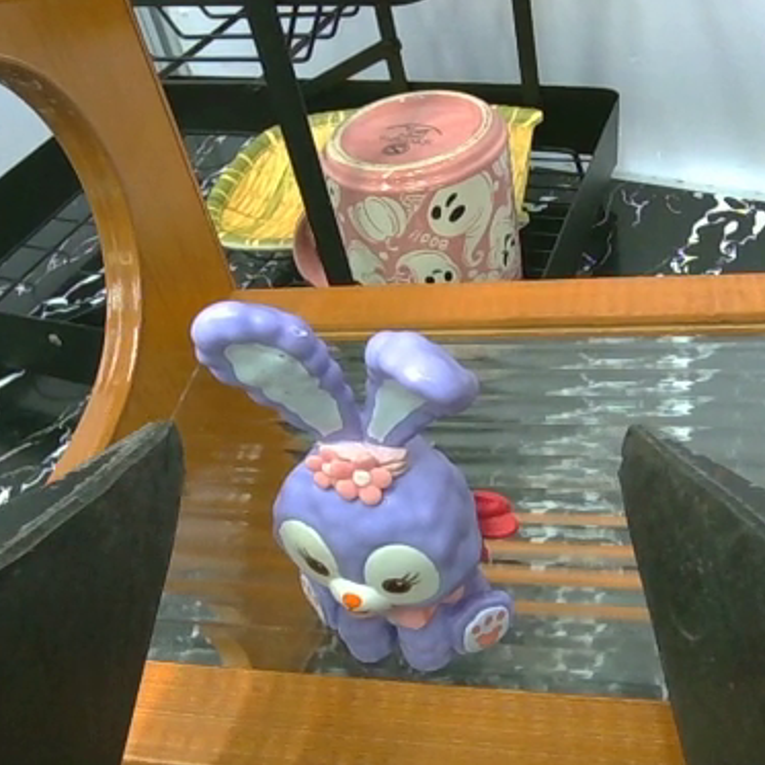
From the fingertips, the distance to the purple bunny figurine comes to 2.5 centimetres.
